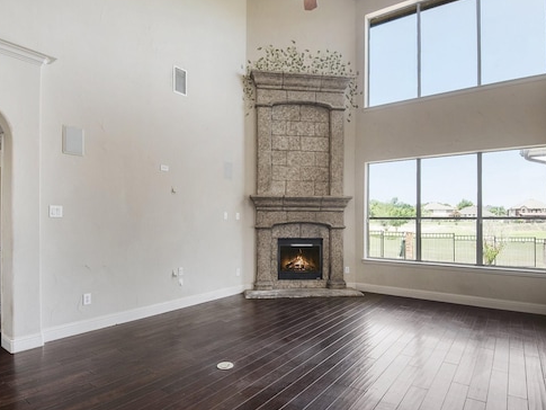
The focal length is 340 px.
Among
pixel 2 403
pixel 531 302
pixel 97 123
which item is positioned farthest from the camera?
pixel 531 302

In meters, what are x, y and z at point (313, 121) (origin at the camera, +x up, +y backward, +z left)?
(1.47, -6.01, -0.71)

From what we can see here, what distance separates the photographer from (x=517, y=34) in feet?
16.4

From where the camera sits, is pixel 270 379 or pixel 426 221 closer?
pixel 270 379

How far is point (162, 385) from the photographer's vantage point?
2548mm

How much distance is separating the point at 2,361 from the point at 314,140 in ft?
16.5

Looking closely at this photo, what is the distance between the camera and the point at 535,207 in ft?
15.5

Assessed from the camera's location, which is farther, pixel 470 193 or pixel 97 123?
pixel 470 193

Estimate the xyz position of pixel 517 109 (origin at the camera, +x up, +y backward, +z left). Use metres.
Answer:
(1.33, -4.82, -3.43)

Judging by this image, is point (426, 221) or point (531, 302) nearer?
point (531, 302)

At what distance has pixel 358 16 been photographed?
6165 millimetres

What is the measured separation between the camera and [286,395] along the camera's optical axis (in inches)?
95.0

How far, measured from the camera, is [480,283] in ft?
16.3

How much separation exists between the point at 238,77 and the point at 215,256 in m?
3.01

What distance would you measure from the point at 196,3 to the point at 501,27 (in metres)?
4.55

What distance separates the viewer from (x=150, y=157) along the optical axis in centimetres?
442

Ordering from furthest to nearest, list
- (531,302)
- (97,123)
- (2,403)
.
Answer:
(531,302) → (97,123) → (2,403)

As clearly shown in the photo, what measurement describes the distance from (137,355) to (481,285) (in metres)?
4.65

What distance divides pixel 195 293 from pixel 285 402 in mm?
2917

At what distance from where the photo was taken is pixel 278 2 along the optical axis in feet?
19.6

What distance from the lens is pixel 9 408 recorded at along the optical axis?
7.31ft

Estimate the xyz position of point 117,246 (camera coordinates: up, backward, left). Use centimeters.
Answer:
(-49, -405, 185)

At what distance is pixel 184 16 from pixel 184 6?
0.14 meters
